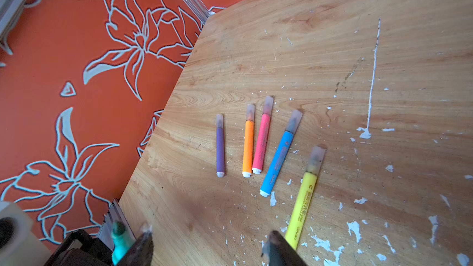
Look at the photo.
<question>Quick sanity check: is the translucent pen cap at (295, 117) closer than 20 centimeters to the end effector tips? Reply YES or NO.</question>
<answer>NO</answer>
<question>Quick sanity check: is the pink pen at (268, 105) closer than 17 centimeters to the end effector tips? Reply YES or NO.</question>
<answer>NO</answer>
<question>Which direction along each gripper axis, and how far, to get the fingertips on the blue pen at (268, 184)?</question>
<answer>right by 8.9 centimeters, down by 9.6 centimeters and forward by 15.1 centimeters</answer>
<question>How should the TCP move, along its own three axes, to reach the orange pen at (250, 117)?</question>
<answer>right by 7.9 centimeters, down by 4.1 centimeters and forward by 26.4 centimeters</answer>
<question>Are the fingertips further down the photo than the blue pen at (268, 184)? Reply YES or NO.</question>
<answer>YES</answer>
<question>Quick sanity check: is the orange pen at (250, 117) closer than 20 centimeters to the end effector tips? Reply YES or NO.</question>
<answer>NO</answer>
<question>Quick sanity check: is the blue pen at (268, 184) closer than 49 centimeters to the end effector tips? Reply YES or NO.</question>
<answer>YES</answer>
